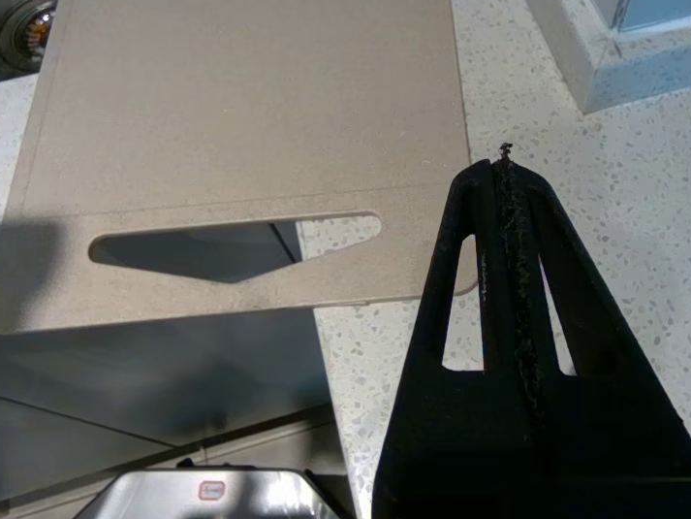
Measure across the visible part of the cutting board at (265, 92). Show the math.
Actual size ≈ 24.9 cm
Endpoints: (36, 92), (460, 92)
Size in the image = 460 - 36 = 424 px
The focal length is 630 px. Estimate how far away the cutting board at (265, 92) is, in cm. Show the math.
Distance from the camera = focal length * actual size / size in the image = 630 * 24.9 / 424 = 37.0 cm
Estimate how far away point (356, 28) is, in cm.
37.7
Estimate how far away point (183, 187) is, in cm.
33.5
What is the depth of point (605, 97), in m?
0.341
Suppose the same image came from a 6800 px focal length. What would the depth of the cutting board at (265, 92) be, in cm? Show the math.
Distance from the camera = focal length * actual size / size in the image = 6800 * 24.9 / 424 = 399.3 cm
